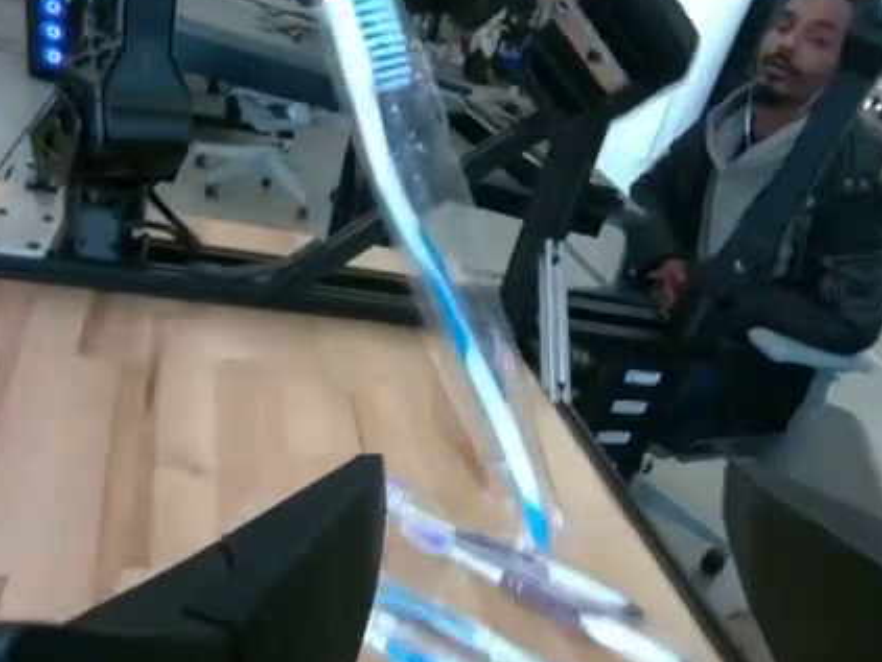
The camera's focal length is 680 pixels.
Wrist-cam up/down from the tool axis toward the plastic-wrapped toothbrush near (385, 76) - up
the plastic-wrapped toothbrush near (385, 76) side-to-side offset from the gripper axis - left by 39 millimeters
